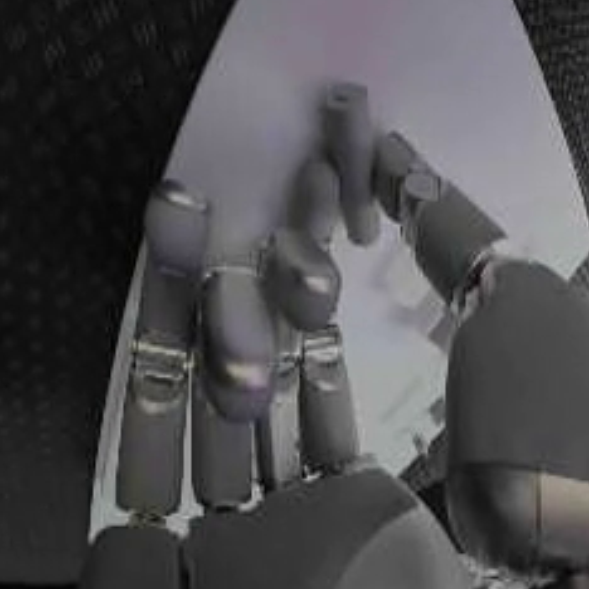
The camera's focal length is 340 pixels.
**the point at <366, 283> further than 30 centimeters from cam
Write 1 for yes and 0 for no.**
0

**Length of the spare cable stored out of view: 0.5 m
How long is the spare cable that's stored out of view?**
0.5 m

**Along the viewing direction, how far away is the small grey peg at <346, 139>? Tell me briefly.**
Approximately 10.8 centimeters.

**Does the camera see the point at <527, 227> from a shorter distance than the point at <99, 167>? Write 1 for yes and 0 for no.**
0

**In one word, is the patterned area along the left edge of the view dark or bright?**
Dark

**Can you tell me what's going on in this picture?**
A grey robotic hand with jointed fingers is reaching over a pale, smooth surface, with a small grey cylindrical piece near its fingertips.

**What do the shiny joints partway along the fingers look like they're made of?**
They look like they're made of metal.

